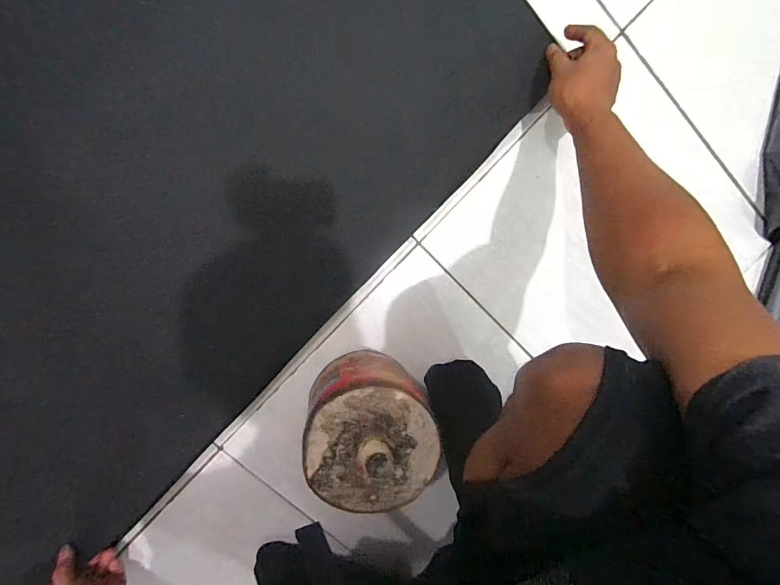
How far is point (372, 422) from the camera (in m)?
0.412
